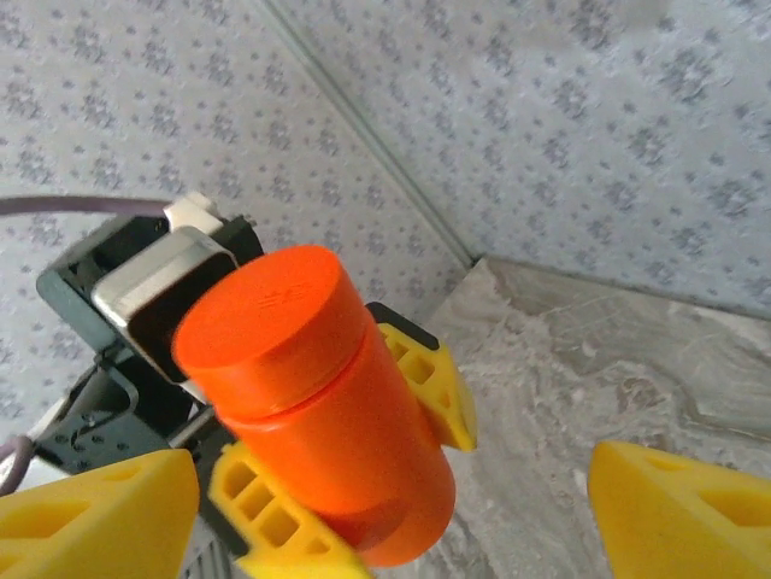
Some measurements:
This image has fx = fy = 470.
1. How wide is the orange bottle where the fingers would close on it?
4.6 cm
